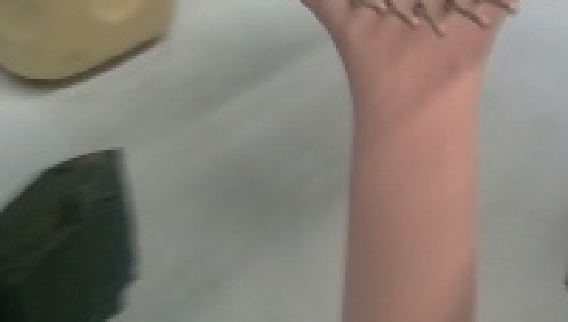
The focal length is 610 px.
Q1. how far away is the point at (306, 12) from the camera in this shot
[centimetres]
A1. 30.9 centimetres.

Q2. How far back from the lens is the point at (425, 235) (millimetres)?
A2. 93 millimetres.

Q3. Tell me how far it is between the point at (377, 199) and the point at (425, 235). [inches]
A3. 0.4 inches.

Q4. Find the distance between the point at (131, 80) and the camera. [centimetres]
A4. 25.2 centimetres.

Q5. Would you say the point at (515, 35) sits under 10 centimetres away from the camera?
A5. No.

